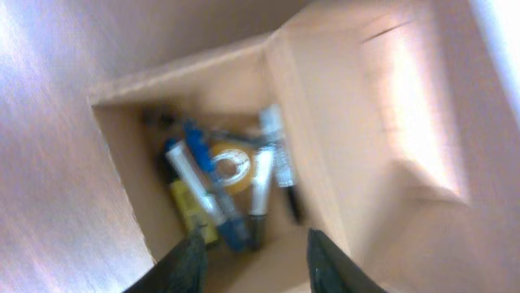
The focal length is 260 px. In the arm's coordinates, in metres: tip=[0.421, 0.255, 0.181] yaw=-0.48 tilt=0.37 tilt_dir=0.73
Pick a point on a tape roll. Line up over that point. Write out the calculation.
Tape roll: pixel (233, 161)
Spot straight below the gripper: (234, 163)
Gap right in the image ~ -0.001 m
Gap up in the image ~ 0.002 m
Image right, in the arm's axes = (cos(yaw), sin(yaw)) = (cos(-0.48), sin(-0.48)) = (0.887, -0.462)
Image up, in the arm's axes = (-sin(yaw), cos(yaw)) = (0.462, 0.887)
Move = gap right * image right + gap up * image up = -0.001 * (0.887, -0.462) + 0.002 * (0.462, 0.887) = (0.000, 0.002) m
Goal = tip + move = (0.421, 0.255) + (0.000, 0.002) = (0.421, 0.257) m
Length of the move = sqrt(0.000**2 + 0.002**2) = 0.002 m
Lined up before the move (within 0.02 m)? 0.002 < 0.02, so yes
